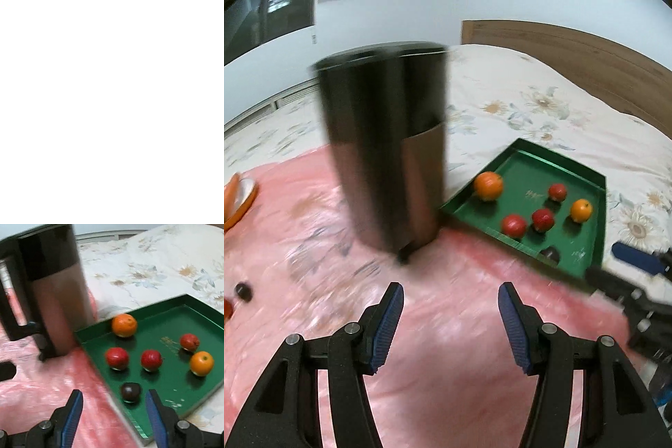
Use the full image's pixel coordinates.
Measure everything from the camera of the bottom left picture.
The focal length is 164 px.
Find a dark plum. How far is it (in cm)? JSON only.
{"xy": [130, 391], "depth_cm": 20.3}
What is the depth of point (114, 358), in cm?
23.9
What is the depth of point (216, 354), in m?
0.264
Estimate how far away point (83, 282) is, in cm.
26.8
